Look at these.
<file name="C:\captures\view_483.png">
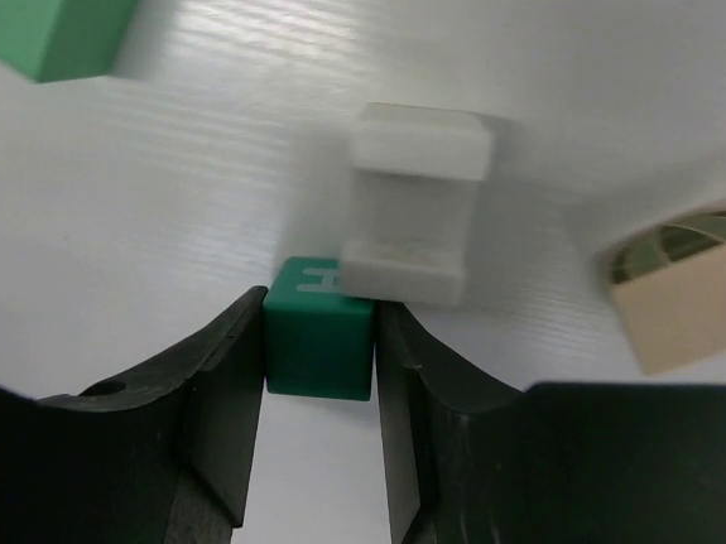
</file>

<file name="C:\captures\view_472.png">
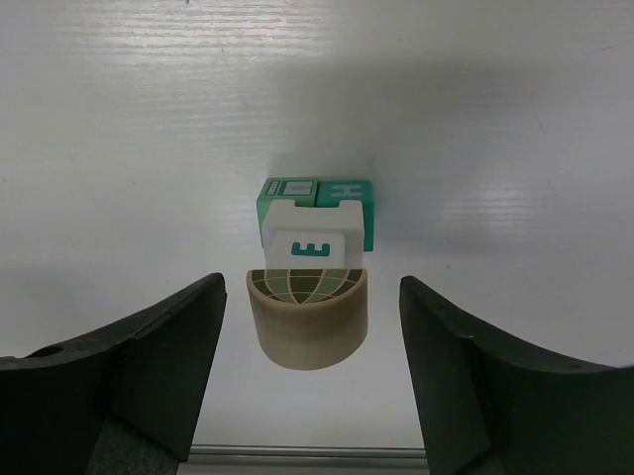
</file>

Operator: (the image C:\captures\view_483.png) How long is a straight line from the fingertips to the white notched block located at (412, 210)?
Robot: About 1.7 inches straight-line.
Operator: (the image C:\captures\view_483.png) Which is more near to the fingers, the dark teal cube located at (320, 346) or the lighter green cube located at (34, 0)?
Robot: Should be the dark teal cube.
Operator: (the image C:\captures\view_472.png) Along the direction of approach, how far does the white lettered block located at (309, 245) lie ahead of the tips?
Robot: 0.7 inches.
